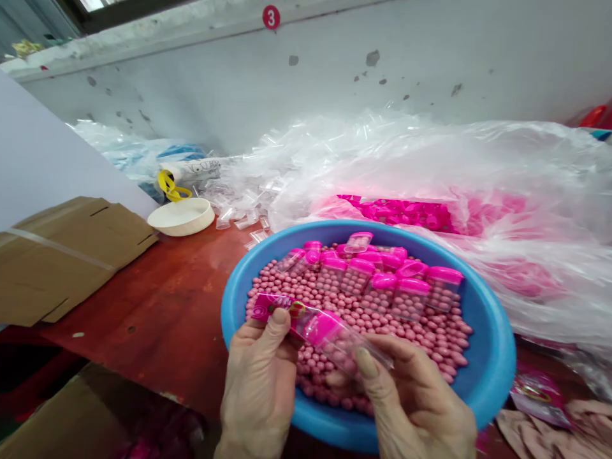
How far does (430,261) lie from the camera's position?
1.042 ft

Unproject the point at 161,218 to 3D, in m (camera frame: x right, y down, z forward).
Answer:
(-0.417, -0.043, 0.554)

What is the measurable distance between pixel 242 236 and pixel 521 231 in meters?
0.521

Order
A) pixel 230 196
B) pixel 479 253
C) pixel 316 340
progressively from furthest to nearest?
pixel 230 196, pixel 479 253, pixel 316 340

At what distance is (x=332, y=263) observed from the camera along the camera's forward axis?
0.335 m

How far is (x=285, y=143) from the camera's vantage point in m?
0.597

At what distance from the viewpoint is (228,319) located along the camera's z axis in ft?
0.787

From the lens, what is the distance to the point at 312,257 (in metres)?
0.312

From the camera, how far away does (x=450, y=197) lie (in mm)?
301

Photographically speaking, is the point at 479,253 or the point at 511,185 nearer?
the point at 479,253

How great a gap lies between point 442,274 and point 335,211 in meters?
0.215

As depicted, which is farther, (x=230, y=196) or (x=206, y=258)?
(x=230, y=196)

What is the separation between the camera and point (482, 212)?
33.7 cm

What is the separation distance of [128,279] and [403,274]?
556 millimetres

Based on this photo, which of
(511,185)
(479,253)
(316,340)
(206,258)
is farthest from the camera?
(206,258)

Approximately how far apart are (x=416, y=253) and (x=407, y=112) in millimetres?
588

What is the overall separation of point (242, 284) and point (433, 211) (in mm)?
430

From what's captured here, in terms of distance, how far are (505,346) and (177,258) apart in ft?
1.893

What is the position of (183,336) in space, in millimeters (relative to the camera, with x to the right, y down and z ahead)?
(-204, 236, 324)

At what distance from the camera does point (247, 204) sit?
0.574 meters

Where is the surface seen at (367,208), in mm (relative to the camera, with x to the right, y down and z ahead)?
(130, -61, 439)

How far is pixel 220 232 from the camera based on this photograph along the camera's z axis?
538 mm

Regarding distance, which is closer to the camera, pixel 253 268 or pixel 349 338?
pixel 349 338
